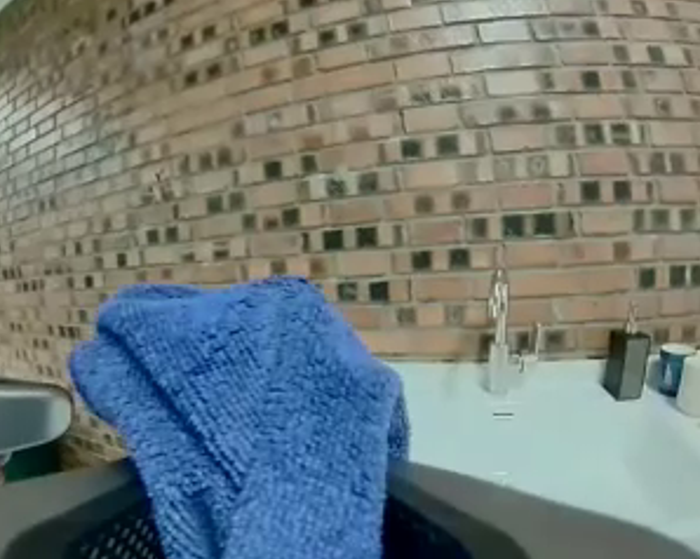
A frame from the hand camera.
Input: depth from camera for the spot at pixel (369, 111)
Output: Approximately 0.768 m.
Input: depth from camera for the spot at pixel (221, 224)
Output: Approximately 0.871 m.
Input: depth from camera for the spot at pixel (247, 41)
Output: Approximately 0.796 m.
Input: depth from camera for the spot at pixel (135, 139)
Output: Approximately 0.897 m.
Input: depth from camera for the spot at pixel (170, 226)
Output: Approximately 0.905 m.
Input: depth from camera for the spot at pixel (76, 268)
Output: Approximately 1.008 m.
